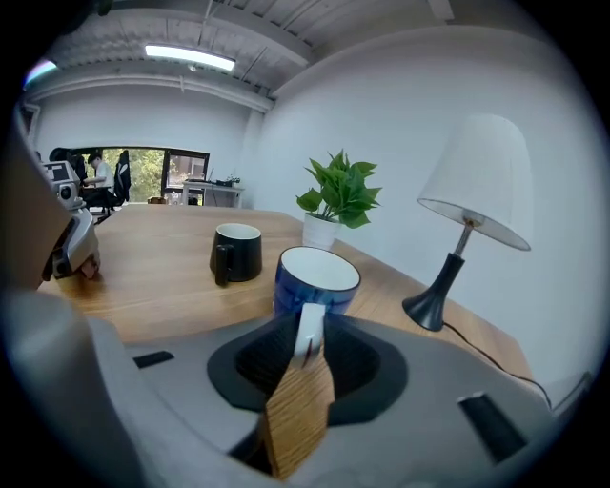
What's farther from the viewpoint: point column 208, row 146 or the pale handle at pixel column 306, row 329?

Point column 208, row 146 lies farther out.

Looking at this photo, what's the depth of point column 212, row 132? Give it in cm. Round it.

215 cm.

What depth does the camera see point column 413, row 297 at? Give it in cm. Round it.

25 cm from the camera.

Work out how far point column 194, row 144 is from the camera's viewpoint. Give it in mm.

2081 mm or so.

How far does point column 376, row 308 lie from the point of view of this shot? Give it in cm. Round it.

Roughly 23 cm from the viewpoint.

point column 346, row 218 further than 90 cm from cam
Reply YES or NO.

NO

